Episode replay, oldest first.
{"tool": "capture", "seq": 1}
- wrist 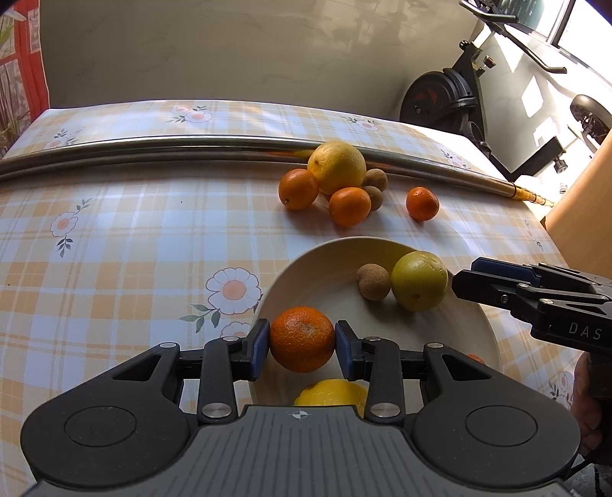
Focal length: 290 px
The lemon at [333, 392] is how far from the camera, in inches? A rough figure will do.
5
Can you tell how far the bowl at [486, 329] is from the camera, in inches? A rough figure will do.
8
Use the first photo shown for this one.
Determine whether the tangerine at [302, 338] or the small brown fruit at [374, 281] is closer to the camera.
tangerine
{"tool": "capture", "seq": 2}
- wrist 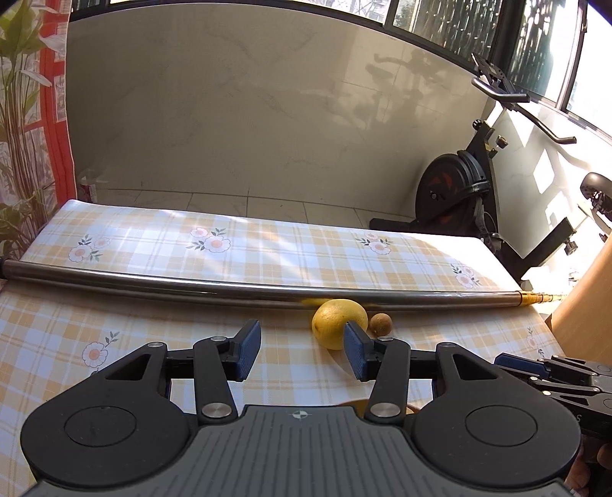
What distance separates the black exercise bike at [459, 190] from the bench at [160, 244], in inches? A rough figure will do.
47
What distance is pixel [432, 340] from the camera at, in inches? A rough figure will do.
13
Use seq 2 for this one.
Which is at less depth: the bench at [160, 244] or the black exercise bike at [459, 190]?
bench
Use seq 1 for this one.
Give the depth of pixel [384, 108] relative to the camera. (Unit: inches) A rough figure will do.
56
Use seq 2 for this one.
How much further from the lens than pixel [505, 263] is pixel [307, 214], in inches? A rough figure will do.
25
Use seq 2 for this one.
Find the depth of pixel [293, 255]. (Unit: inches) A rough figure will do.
17
